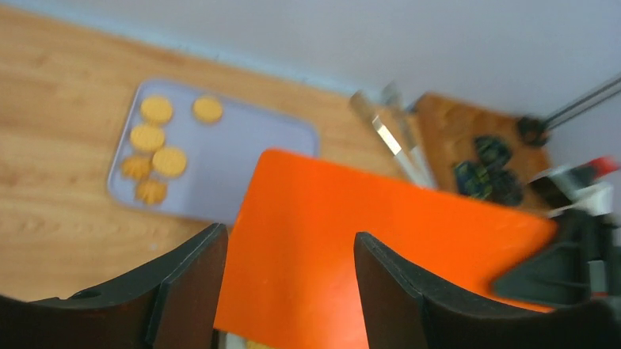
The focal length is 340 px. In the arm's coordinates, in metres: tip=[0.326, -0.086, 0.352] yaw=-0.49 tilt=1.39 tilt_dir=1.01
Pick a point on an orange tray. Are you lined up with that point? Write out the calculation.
Orange tray: pixel (314, 201)
Spot straight below the gripper: (194, 327)
Gap right in the image ≈ 0.086 m
Gap up in the image ≈ 0.111 m
Image right, in the arm's axes = (cos(yaw), sin(yaw)) = (cos(-0.49), sin(-0.49)) = (0.882, -0.471)
Image up, in the arm's axes = (-sin(yaw), cos(yaw)) = (0.471, 0.882)
Move = gap right × image right + gap up × image up = 0.086 × (0.882, -0.471) + 0.111 × (0.471, 0.882) = (0.128, 0.057) m
New position = tip + move = (0.326, -0.086) + (0.128, 0.057) = (0.454, -0.029) m
Length of the move = √(0.128² + 0.057²) = 0.140 m
Lined up (within 0.02 m)? 0.140 ≥ 0.02, so no
